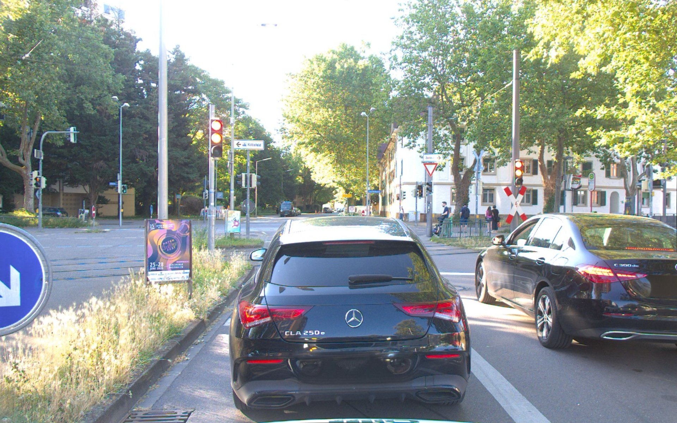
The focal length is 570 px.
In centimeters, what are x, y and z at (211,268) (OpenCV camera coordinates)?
(-298, 129, 1277)

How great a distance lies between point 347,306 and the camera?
3.60 m

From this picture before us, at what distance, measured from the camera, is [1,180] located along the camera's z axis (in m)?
52.3

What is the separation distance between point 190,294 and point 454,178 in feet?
133

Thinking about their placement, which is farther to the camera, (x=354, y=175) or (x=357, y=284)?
(x=354, y=175)

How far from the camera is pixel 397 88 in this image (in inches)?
1658

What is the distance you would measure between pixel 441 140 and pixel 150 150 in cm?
2863

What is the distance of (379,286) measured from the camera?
12.1 feet

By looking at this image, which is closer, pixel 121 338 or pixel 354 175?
pixel 121 338

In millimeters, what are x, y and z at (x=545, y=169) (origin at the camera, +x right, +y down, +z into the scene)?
(17207, -3133, 48607)

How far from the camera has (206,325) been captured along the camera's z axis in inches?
288

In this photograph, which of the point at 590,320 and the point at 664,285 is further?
the point at 590,320

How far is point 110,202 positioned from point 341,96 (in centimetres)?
3107

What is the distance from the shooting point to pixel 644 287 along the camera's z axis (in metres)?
5.29

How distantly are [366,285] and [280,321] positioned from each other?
592mm

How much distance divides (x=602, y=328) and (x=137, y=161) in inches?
2248

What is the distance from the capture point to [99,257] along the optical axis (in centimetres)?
1763

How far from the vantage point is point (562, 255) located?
618 cm

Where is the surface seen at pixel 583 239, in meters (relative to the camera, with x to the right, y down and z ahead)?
(2.50, 0.31, 5.93)

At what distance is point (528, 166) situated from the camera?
60069mm

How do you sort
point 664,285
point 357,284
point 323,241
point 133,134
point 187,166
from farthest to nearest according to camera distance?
point 187,166
point 133,134
point 664,285
point 323,241
point 357,284

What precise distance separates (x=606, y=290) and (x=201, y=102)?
63.0 m

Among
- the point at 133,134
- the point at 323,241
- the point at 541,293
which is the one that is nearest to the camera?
the point at 323,241
